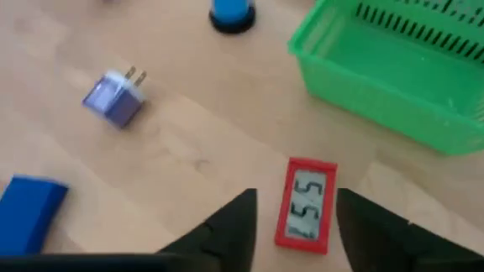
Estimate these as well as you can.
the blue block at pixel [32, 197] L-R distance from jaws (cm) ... left 19
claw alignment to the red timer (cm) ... right 1, down 5
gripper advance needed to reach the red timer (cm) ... 6
